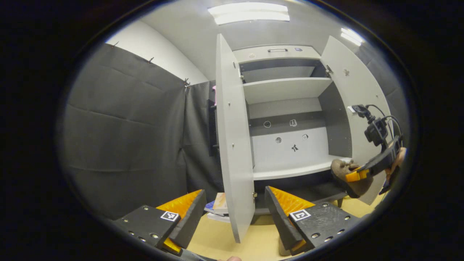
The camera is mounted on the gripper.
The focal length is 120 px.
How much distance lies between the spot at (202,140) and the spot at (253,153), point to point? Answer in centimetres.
62.7 cm.
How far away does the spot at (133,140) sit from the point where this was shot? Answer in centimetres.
63.8 cm.
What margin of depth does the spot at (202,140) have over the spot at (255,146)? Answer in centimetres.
43.3 cm.
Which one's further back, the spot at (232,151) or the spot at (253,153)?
The spot at (253,153).
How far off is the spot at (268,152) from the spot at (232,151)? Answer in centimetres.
51.4 cm.
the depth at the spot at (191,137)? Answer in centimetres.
116.8 cm.
